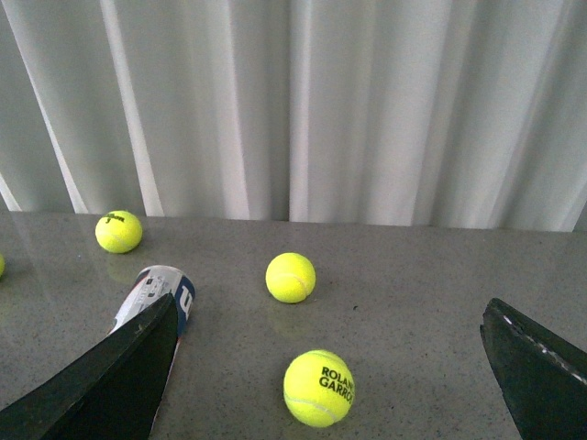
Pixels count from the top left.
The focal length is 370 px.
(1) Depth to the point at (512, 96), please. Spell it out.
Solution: Five hundred sixty-one millimetres.
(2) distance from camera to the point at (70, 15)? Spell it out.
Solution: Five hundred forty-seven millimetres.
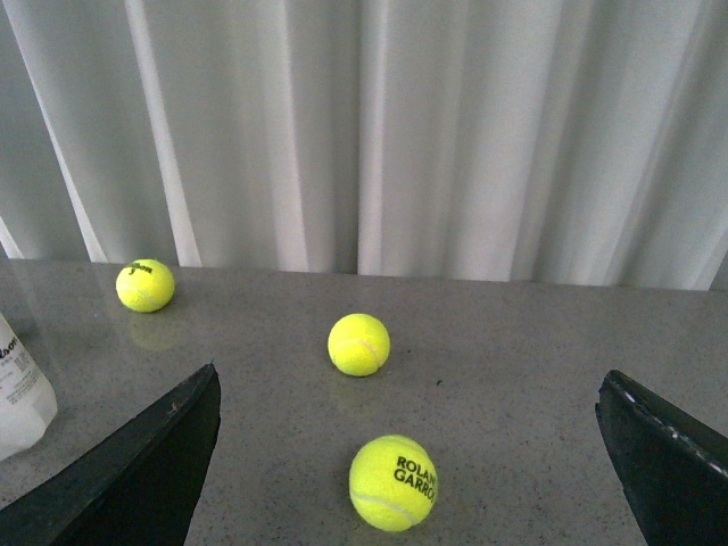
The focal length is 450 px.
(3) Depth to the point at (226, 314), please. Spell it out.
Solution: Five hundred ninety-eight millimetres.
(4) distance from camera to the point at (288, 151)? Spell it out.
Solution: Five hundred ninety-nine millimetres.
